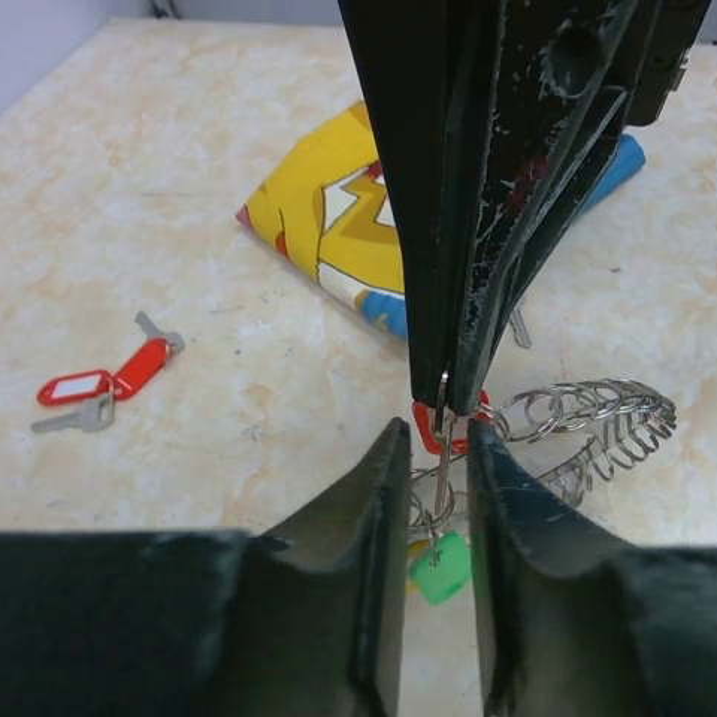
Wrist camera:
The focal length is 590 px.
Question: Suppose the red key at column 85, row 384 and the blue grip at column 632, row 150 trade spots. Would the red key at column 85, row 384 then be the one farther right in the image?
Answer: yes

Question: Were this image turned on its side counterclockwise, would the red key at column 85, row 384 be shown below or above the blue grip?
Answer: below

